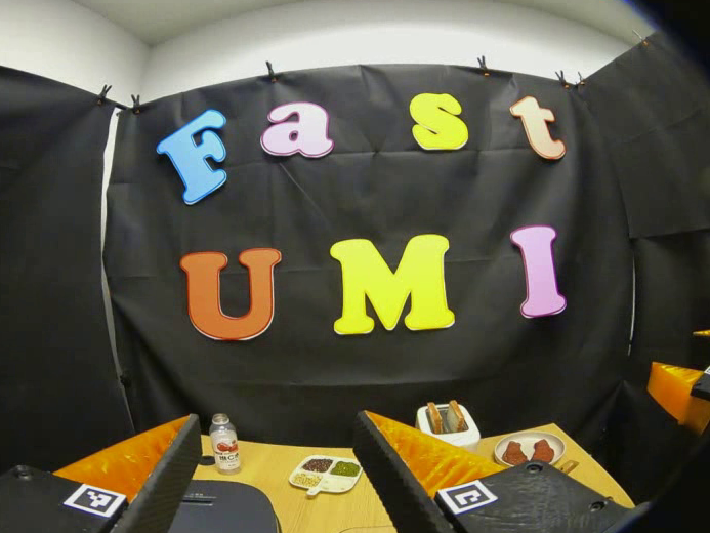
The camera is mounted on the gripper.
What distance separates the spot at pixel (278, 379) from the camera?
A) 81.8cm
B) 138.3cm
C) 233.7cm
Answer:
A
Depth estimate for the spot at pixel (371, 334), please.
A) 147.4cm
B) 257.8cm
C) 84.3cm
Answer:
C
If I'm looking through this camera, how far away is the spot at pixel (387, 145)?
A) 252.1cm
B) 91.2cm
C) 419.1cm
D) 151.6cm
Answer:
B
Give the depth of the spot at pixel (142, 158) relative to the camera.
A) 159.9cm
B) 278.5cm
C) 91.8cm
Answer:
C
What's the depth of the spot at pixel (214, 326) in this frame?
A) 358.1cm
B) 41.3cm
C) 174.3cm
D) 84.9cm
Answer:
D
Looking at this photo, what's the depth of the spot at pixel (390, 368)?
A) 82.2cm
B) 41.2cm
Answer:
A
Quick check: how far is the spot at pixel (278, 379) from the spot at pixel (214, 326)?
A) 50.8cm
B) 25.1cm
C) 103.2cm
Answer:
B
